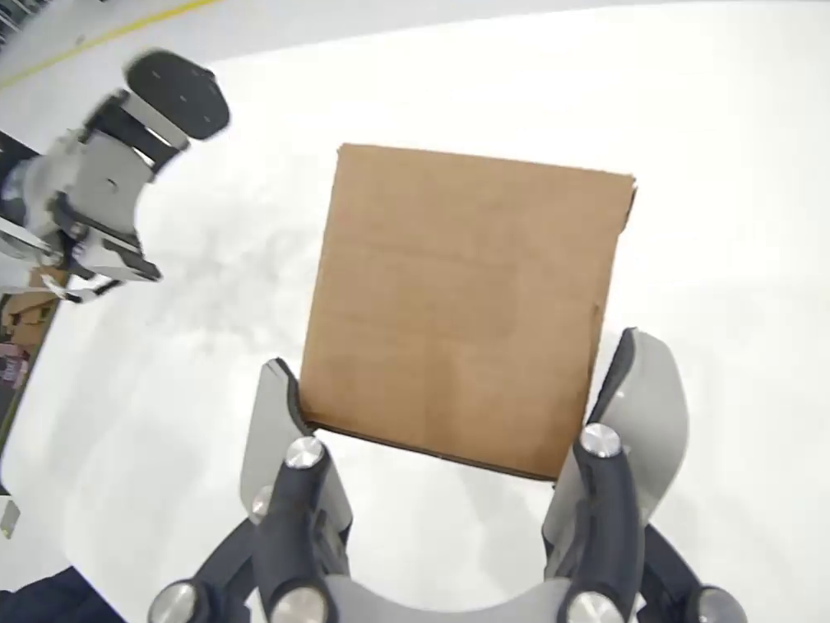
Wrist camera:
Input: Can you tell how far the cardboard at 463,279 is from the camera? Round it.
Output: approximately 0.09 meters
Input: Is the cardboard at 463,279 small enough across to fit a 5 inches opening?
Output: yes
